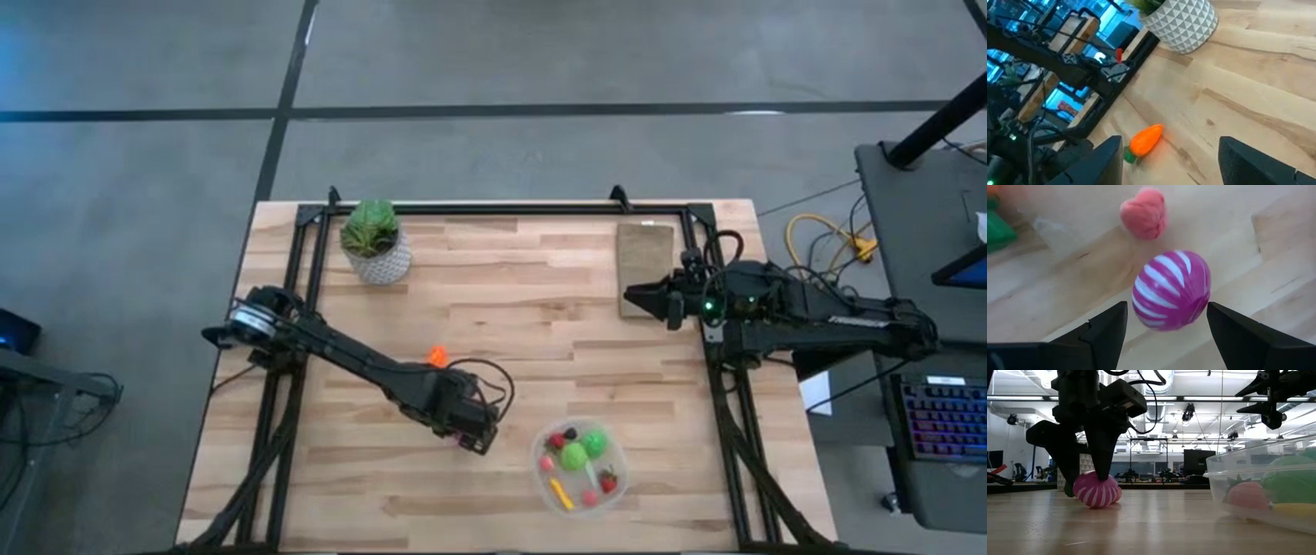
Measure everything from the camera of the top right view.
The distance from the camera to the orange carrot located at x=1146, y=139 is 512 mm.
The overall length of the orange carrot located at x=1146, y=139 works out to 74 mm.
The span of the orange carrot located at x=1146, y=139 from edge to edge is 40 mm.
